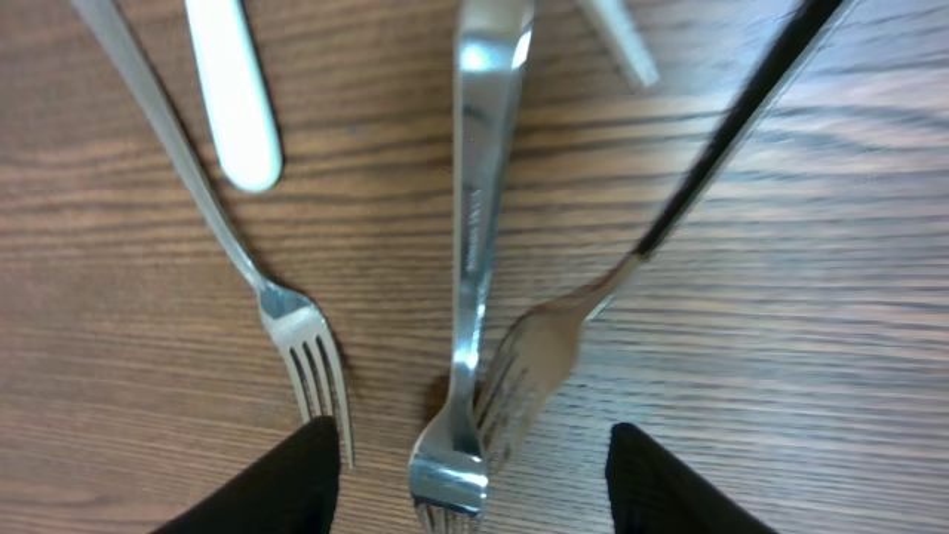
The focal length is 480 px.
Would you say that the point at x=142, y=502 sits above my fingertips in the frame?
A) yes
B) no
B
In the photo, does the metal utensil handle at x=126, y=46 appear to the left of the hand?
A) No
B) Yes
B
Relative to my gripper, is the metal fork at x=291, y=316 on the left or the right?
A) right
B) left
B
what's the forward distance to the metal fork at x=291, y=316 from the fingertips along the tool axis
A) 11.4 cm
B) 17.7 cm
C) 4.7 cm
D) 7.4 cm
D
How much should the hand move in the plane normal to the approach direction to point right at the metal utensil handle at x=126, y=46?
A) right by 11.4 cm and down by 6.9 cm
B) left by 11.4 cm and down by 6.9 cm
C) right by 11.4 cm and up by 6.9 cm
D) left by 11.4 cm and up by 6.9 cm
D
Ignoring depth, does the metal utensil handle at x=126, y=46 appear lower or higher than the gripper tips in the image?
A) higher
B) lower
A
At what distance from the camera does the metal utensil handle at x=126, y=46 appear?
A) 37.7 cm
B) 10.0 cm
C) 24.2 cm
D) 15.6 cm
D
